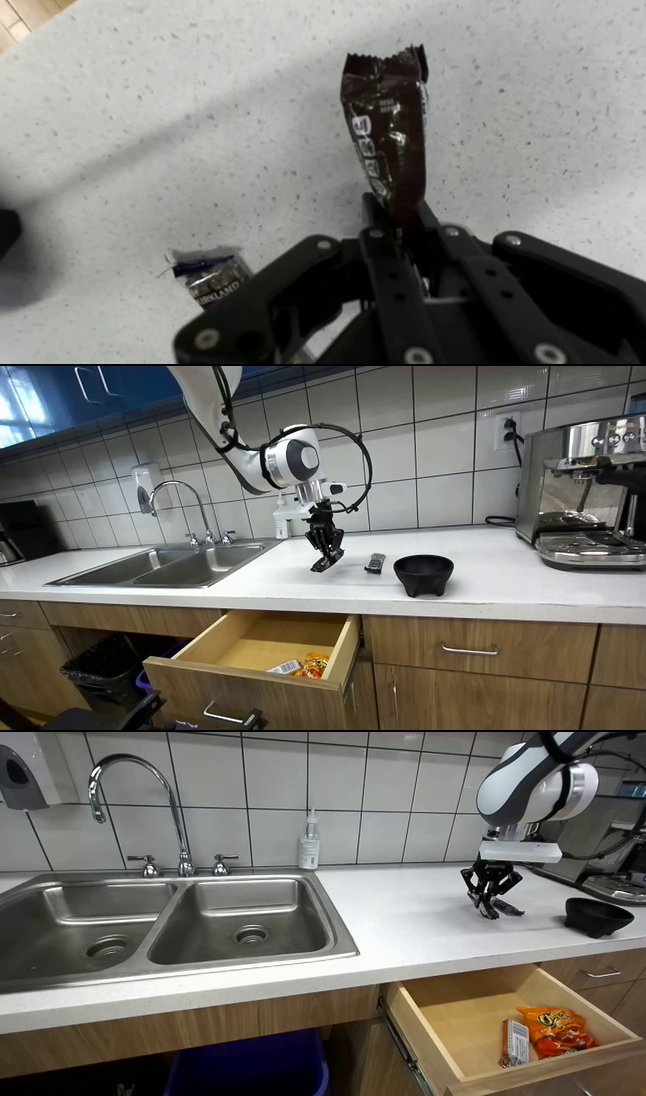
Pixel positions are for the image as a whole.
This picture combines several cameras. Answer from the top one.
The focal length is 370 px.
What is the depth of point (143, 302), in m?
0.246
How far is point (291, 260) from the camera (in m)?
0.113
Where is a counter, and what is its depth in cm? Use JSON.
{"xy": [530, 141], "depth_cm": 18.8}
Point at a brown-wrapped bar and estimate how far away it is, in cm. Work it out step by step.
Location: (391, 131)
Edges: (384, 58), (384, 206)
Span in pixels = 206 - 58 = 148 px
Physical span ≈ 5.3 cm
Depth = focal length * physical span / span in pixels = 370 * 5.3 / 148 = 13.2 cm
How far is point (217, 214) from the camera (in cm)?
21.7
